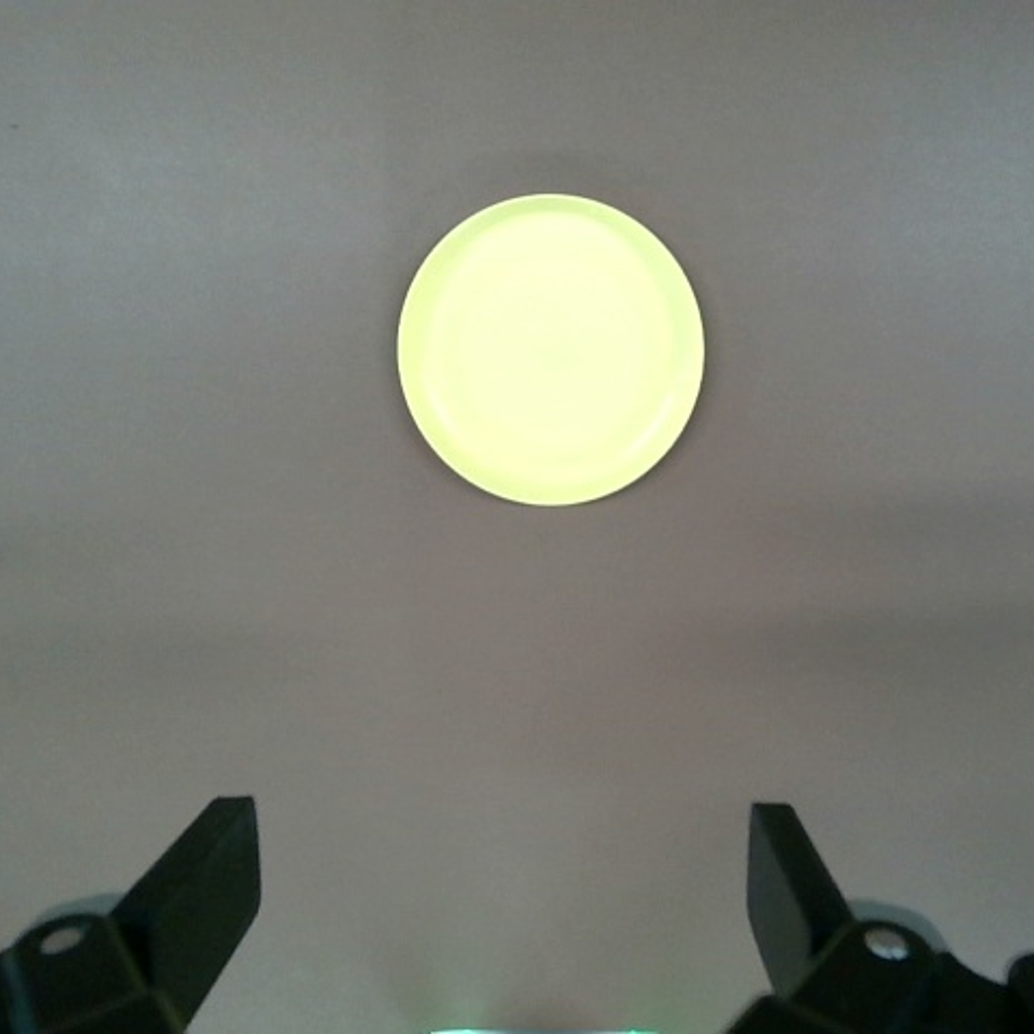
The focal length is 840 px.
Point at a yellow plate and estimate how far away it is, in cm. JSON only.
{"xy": [552, 350], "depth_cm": 51.7}
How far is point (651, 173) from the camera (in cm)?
49.8
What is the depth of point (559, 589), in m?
0.56
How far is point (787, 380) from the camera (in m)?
0.52
